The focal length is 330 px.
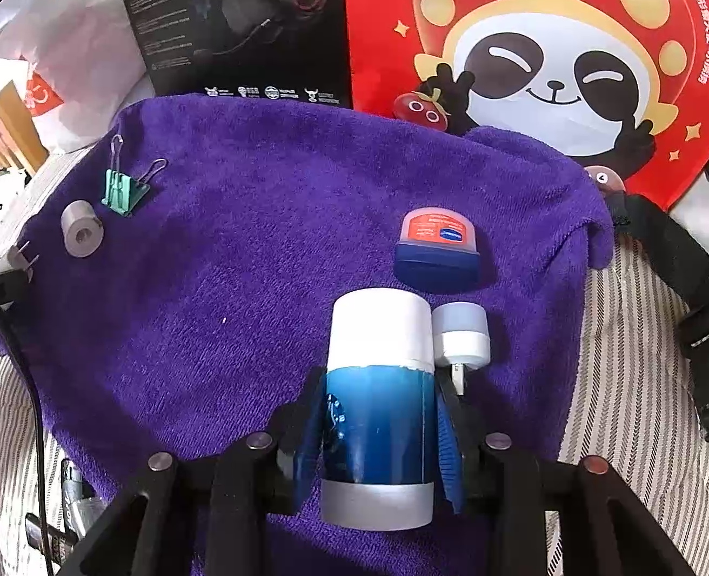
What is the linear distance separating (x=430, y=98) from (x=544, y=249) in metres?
0.103

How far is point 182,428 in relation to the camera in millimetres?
121

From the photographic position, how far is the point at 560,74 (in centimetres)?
11.4

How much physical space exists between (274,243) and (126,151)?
17.6cm

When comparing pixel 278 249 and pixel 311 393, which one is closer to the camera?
pixel 311 393

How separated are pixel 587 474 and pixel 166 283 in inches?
7.56

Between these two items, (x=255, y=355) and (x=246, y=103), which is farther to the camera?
(x=246, y=103)

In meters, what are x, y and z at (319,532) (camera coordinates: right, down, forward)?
(-0.015, 0.091, 0.100)

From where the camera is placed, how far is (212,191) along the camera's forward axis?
0.186 m

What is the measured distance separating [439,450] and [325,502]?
3.9cm

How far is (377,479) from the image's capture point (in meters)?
0.081

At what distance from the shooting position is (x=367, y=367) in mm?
95

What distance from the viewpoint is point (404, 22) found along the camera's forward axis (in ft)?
0.424

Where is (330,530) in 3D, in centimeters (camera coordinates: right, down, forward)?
(-1.1, 9.0, 10.0)

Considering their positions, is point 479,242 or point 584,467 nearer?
point 584,467

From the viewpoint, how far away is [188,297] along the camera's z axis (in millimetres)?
152

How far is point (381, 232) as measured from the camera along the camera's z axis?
16.0 centimetres

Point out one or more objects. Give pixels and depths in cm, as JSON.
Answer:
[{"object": "small white round plug light", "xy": [462, 339], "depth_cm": 11.0}, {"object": "blue-and-white capped tube", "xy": [380, 397], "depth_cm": 9.1}, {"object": "small red-and-blue lidded tin", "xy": [440, 251], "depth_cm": 13.0}, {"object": "red panda-print bag", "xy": [561, 62], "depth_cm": 10.9}]
